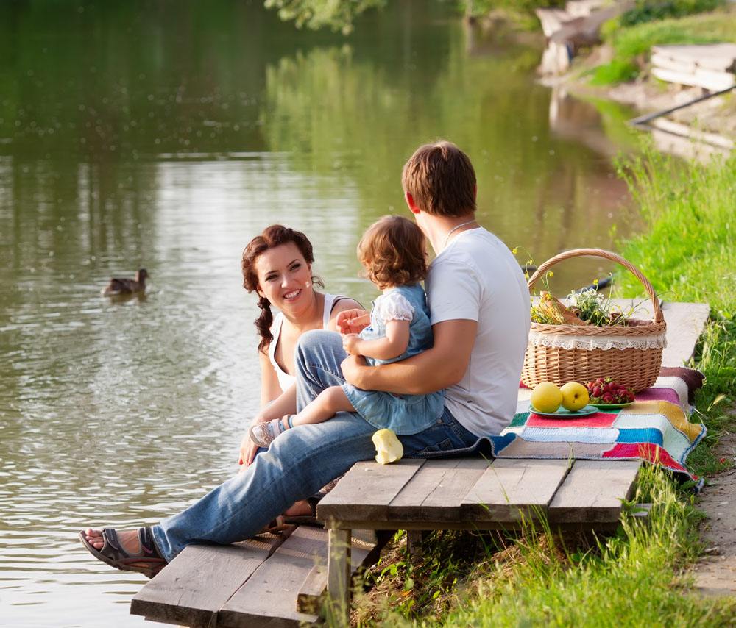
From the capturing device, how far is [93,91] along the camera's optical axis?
131 ft

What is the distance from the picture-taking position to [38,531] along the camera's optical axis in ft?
30.3

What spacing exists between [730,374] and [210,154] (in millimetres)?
18474

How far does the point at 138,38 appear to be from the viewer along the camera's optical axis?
199 ft

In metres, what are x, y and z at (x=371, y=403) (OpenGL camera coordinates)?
(0.01, -0.30, -7.00)

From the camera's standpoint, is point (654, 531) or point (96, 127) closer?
point (654, 531)

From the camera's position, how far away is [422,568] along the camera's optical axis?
7.40 meters

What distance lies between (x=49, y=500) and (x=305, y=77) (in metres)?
34.6

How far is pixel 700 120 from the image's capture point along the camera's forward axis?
29612 millimetres

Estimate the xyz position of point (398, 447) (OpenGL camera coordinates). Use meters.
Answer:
(0.10, -0.45, -6.93)

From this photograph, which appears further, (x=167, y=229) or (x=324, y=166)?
(x=324, y=166)

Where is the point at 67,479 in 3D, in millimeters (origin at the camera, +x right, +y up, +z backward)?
(-1510, -830, -10318)

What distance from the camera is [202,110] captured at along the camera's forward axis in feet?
117

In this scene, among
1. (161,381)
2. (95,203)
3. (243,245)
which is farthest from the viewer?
(95,203)

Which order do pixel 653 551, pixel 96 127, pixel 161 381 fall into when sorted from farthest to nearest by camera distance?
1. pixel 96 127
2. pixel 161 381
3. pixel 653 551

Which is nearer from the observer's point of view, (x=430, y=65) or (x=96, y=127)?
(x=96, y=127)

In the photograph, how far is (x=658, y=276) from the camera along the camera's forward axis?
14016 mm

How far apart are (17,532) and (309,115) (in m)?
25.5

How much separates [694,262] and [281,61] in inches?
1456

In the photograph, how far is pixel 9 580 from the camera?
852cm

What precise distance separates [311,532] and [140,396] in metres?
5.26

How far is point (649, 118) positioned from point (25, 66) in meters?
28.2

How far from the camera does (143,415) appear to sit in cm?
1197
